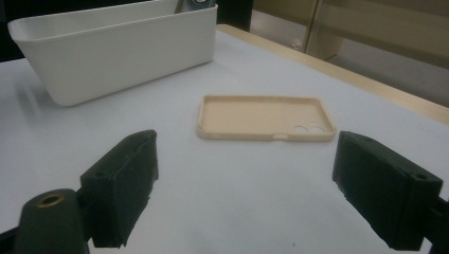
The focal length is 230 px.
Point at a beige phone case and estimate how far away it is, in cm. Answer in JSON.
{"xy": [237, 118], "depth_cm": 30.3}
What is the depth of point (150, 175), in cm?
8.6
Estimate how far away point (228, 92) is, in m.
0.35
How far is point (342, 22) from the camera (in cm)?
149.4
